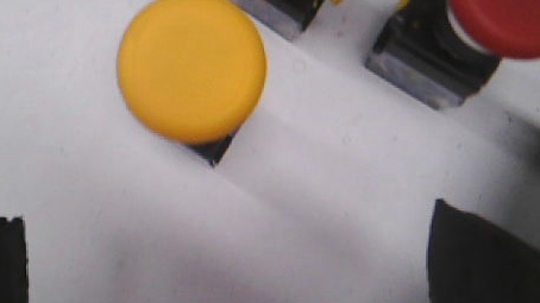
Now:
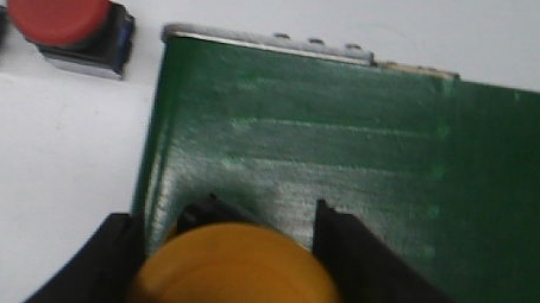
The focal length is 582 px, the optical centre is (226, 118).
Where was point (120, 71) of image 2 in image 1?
[461, 102]
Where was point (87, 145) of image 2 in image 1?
[373, 175]
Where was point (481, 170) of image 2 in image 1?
out of view
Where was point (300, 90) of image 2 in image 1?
out of view
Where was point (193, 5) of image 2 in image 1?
out of view
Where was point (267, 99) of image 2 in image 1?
out of view
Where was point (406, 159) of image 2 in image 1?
out of view
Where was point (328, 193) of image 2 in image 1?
out of view
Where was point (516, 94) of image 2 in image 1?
out of view
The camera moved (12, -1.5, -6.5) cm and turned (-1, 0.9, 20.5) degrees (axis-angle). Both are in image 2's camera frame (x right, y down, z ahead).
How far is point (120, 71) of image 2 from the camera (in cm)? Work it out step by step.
Match in image 1: (461, 102)
Lens distortion: small
Without the rotation = (461, 102) rotated by (1, -0.9, -20.5) degrees = (429, 13)
Disparity in x = 429 − 120 = 309 px
Pixels from centre = 429 − 226 = 203 px
Depth = (focal length × move right − pixels from centre × move ahead) ÷ disparity = (582 × 12 − 203 × (-6.5)) ÷ 309 = (6984 − (-1319.5)) ÷ 309 = 8303.5 ÷ 309 = 26.9 cm
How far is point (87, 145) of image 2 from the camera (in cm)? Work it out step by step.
Match in image 1: (373, 175)
Lens distortion: small
Without the rotation = (373, 175) rotated by (1, -0.9, -20.5) degrees = (372, 112)
Disparity in x = 372 − 87 = 285 px
Pixels from centre = 372 − 226 = 146 px
Depth = (focal length × move right − pixels from centre × move ahead) ÷ disparity = (582 × 12 − 146 × (-6.5)) ÷ 285 = (6984 − (-949)) ÷ 285 = 7933 ÷ 285 = 27.8 cm
